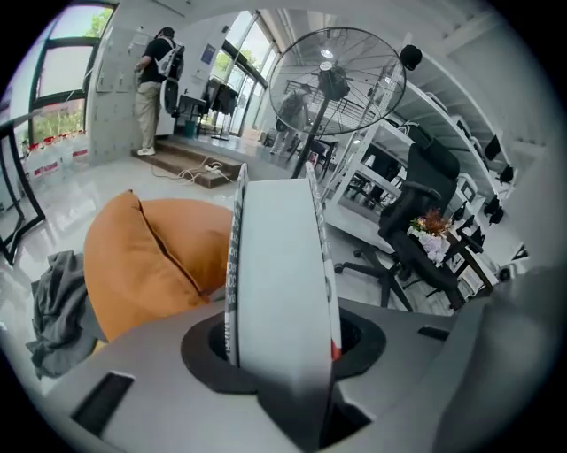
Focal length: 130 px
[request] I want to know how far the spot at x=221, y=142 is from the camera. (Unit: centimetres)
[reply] 199.6 cm.
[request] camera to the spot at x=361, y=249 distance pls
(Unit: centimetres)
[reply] 109.2 cm.
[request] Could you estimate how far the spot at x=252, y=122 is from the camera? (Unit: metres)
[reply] 4.924 m.
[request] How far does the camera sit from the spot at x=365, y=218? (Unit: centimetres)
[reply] 154.1 cm.
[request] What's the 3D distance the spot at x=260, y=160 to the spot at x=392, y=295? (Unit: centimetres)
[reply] 198.6 cm.
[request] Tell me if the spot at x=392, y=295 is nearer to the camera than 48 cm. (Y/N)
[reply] N.
